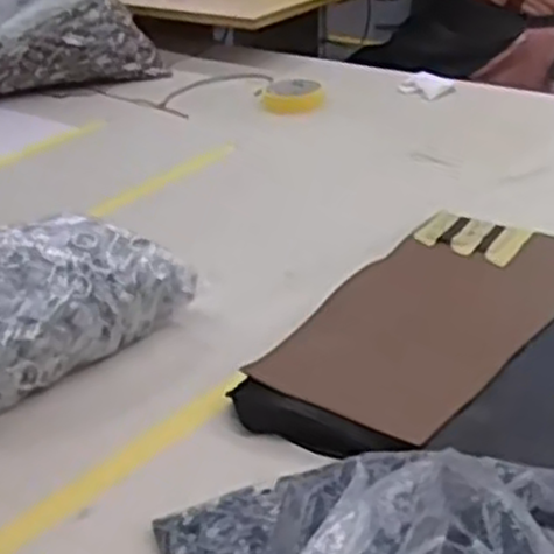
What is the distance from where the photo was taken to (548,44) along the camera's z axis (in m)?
1.725

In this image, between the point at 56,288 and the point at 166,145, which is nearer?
the point at 56,288

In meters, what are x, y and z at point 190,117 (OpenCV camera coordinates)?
(-0.122, -0.226, 1.262)

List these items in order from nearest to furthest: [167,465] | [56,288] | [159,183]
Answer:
[167,465] → [56,288] → [159,183]

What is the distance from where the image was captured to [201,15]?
1488 millimetres

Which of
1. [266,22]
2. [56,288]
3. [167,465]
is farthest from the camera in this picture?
[266,22]

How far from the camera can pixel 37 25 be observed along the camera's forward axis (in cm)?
130.9

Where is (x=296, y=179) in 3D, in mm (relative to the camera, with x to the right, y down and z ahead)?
(23, -116, 1061)

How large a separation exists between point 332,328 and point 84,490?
23.7 centimetres

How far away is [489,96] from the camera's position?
124.1 centimetres

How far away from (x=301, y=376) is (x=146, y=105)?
722mm

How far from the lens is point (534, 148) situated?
3.628ft

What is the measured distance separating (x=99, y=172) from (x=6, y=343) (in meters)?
0.478

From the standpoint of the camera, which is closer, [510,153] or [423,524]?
[423,524]

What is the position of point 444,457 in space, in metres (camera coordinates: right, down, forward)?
(0.096, 0.103, 0.529)

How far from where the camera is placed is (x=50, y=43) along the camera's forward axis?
4.325 ft

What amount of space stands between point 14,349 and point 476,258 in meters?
0.422

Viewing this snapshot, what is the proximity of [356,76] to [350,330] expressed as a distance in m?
0.694

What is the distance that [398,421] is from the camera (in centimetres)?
68.9

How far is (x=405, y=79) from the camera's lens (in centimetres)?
132.1

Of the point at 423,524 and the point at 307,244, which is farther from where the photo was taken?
the point at 307,244

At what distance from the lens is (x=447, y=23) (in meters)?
1.788

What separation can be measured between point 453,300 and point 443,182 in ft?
1.020
